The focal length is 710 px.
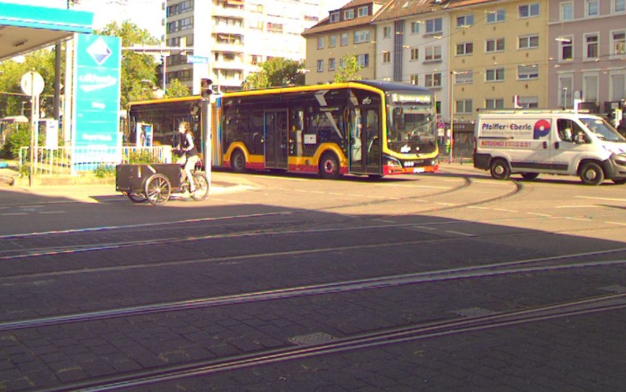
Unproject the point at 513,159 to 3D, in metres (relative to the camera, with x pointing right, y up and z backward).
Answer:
(6.46, 1.22, -24.82)

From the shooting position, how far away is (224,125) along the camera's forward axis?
2888cm

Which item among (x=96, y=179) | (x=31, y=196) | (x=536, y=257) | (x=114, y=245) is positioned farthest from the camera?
(x=96, y=179)

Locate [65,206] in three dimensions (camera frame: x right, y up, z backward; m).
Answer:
(-4.52, -0.20, -12.56)

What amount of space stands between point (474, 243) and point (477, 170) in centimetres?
1694

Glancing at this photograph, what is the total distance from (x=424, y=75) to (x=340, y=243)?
71994 millimetres

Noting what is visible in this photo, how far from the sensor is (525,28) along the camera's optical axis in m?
68.4

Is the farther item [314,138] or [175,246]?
[314,138]

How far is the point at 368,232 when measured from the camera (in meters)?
9.89

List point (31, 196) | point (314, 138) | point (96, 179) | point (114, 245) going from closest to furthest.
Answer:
point (114, 245) → point (31, 196) → point (96, 179) → point (314, 138)

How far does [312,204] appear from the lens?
13.2 metres

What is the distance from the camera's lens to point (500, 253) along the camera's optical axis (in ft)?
28.2

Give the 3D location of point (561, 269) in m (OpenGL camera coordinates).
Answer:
(2.47, -0.69, -7.86)

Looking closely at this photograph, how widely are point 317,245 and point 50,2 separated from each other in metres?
17.2

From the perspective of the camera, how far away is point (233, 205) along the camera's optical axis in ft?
42.6

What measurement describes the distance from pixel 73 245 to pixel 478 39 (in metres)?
68.4

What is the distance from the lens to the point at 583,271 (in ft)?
25.5

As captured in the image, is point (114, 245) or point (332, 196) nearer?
point (114, 245)

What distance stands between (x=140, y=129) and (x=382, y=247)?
14182mm

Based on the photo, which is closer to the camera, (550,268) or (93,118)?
(550,268)

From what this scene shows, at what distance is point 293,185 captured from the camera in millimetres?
18936

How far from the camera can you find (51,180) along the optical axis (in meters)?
17.3

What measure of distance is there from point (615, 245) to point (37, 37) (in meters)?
22.7
